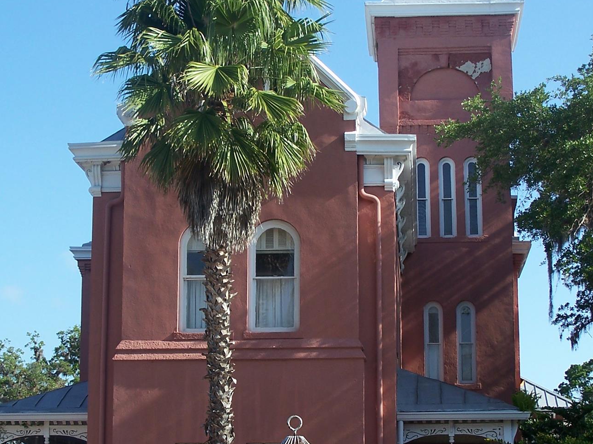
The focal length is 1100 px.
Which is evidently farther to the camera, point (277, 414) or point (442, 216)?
point (442, 216)

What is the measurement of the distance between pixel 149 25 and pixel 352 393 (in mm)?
6496

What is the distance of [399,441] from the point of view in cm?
1797

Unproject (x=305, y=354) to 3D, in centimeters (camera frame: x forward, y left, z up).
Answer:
(1753, -14, -212)

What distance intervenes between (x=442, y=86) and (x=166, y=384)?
40.3 feet

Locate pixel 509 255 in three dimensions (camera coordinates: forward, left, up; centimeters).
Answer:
(2586, -498, -78)

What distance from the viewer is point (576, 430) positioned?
20007mm

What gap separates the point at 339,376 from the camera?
1747cm

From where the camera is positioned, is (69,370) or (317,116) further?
(69,370)

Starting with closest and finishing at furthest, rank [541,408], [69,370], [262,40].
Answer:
[262,40] → [541,408] → [69,370]

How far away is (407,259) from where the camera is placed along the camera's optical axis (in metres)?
25.7

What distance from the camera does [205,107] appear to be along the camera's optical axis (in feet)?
51.3

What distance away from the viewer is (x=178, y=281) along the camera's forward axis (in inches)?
705

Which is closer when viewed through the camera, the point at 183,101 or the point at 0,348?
the point at 183,101

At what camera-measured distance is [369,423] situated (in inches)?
692

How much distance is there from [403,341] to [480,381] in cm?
199

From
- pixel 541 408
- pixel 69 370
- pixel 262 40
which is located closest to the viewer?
pixel 262 40

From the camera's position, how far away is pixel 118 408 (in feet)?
57.5

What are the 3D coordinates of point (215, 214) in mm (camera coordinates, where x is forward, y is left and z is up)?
(15423, 1139, 102)

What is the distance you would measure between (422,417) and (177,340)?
169 inches

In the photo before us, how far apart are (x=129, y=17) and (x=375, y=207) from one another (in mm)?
5112

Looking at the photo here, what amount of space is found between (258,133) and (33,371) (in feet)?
122

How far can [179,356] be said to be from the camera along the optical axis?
57.7ft
